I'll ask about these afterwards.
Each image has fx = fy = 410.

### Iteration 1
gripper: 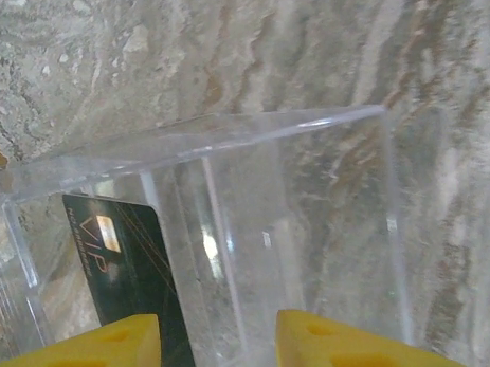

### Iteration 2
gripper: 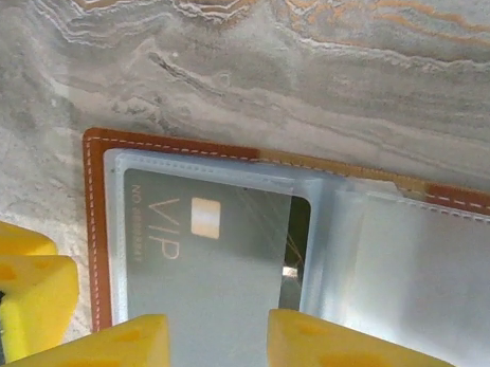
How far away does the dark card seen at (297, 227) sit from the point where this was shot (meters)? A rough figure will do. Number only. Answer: 0.11
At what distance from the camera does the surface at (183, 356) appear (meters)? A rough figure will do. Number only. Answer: 0.14
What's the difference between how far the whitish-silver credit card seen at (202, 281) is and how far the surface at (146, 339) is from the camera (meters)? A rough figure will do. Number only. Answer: 0.05
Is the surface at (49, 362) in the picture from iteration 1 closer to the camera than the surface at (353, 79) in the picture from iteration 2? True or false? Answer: true
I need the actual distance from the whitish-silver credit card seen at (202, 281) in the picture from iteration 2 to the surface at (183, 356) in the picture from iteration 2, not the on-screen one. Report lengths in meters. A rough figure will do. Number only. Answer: 0.03
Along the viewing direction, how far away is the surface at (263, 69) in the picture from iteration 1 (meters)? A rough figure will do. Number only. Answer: 0.17
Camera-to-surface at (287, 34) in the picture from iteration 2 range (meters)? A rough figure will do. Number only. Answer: 0.11
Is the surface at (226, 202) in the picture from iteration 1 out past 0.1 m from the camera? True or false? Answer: true
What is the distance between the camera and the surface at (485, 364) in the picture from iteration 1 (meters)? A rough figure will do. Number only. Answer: 0.27
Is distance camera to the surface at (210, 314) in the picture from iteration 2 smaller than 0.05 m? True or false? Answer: false
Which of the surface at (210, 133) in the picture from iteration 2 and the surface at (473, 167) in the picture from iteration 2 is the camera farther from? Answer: surface at (210, 133) in the picture from iteration 2
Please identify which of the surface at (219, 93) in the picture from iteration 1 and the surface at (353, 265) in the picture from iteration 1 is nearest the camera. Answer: surface at (219, 93) in the picture from iteration 1
